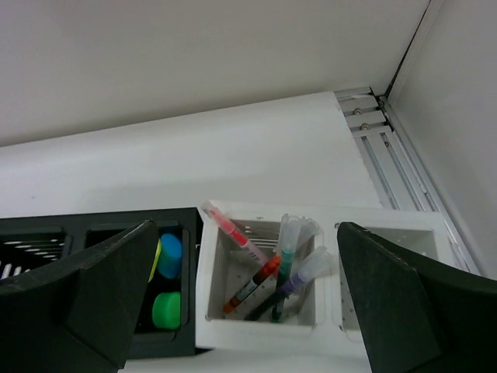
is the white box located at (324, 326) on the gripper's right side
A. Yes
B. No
A
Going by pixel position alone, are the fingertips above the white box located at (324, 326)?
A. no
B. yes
B
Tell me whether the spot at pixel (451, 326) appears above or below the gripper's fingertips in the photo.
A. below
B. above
A
